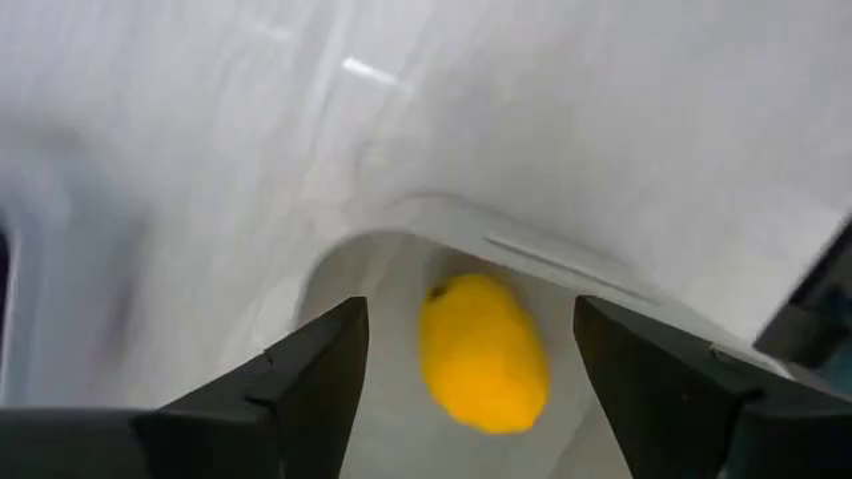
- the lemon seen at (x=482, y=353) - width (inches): 2
